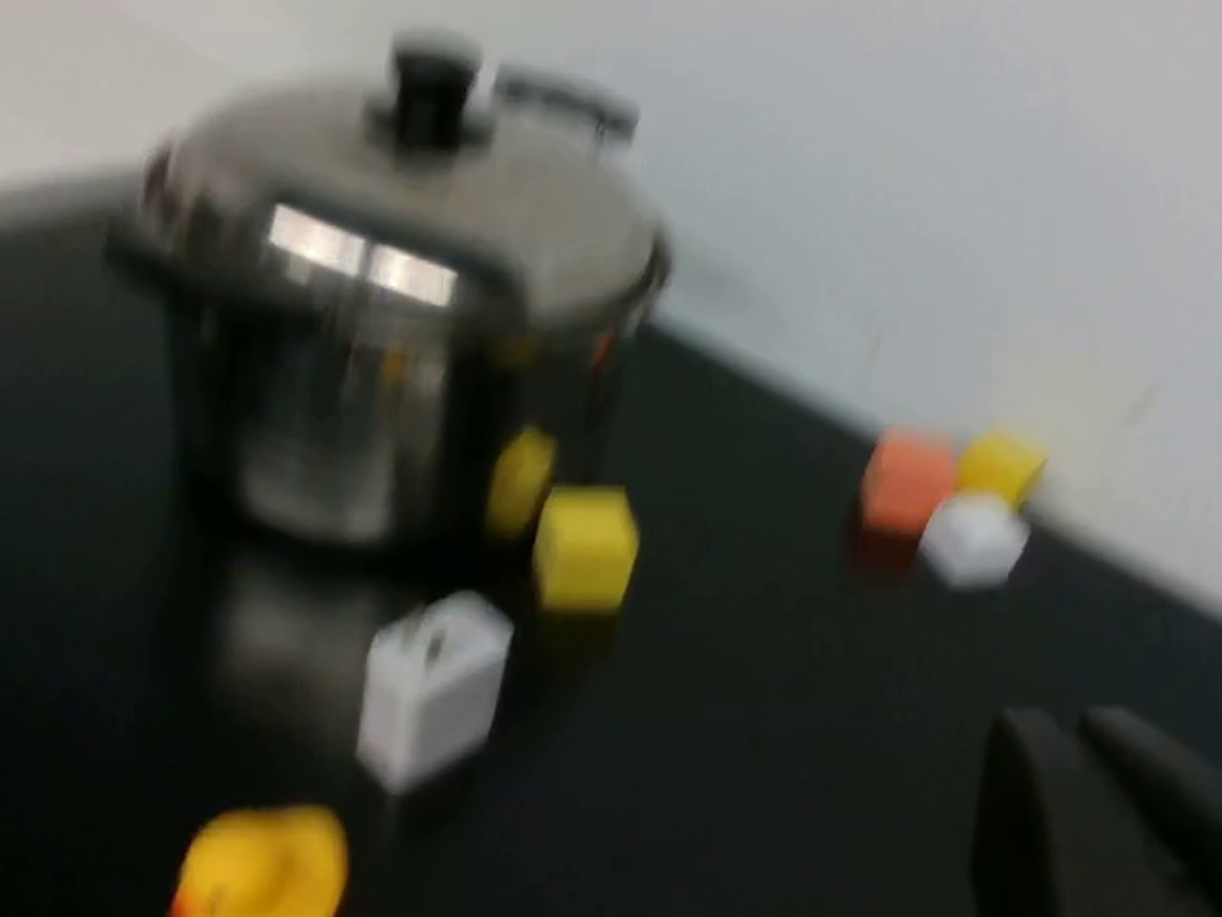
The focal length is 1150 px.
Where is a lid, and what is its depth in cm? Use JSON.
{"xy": [413, 209], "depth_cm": 45.0}
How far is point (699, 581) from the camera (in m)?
0.550
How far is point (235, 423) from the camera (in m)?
0.487
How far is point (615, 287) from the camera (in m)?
0.489
